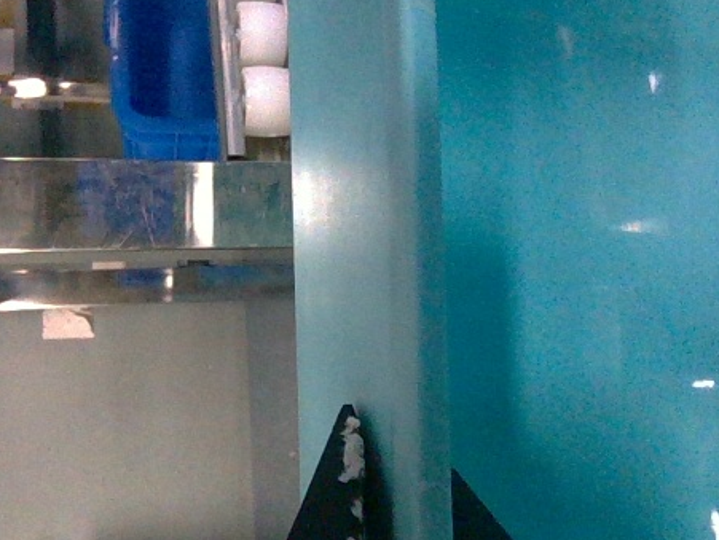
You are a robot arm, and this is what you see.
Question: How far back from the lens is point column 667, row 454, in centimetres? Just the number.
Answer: 18.8

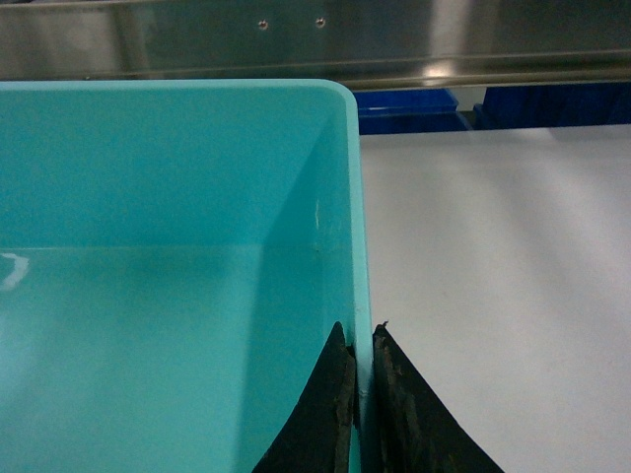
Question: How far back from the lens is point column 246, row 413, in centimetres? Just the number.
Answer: 17.4

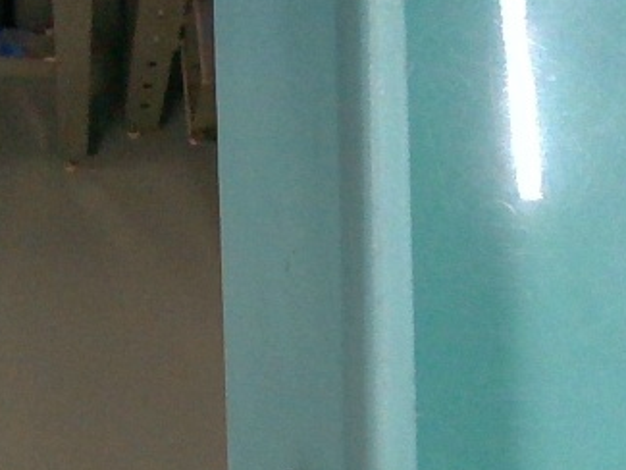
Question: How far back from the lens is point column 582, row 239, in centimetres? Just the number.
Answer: 18.8

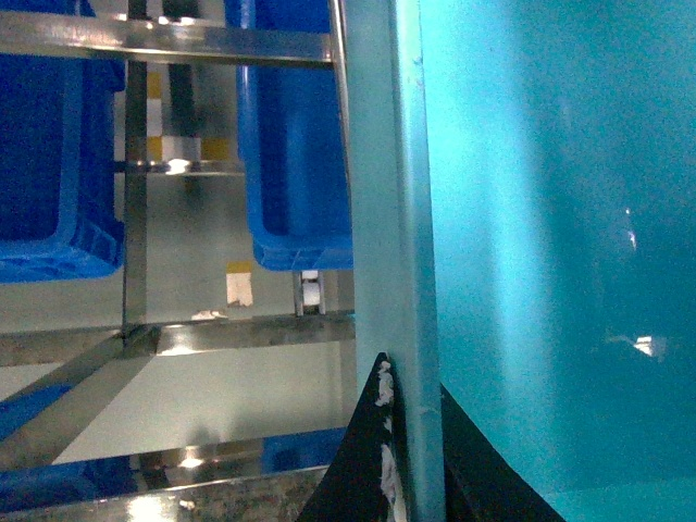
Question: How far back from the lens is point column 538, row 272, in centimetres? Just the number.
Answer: 17.6

